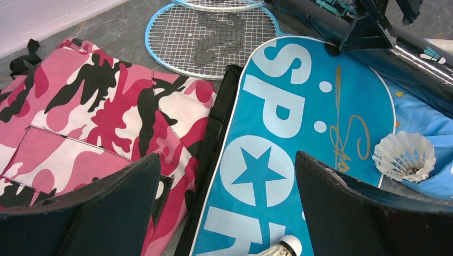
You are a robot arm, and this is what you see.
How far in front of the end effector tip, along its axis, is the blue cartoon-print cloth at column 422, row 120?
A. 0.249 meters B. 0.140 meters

B

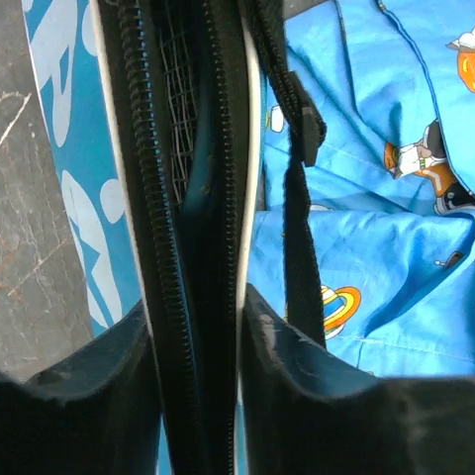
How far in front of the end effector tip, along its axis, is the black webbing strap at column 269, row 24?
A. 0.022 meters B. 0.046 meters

A

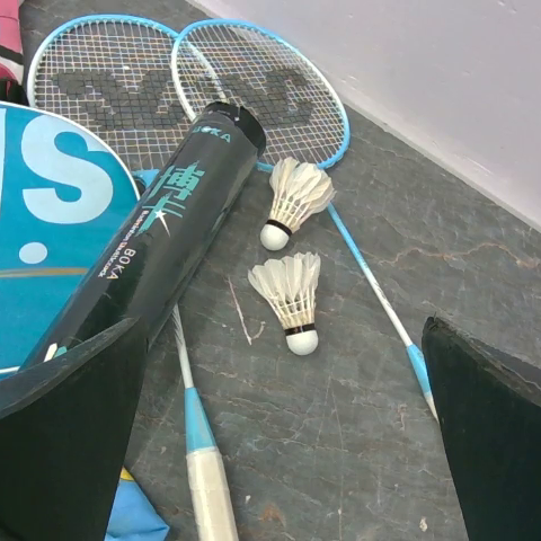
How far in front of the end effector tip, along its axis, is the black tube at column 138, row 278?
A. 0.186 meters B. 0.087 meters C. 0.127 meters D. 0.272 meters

C

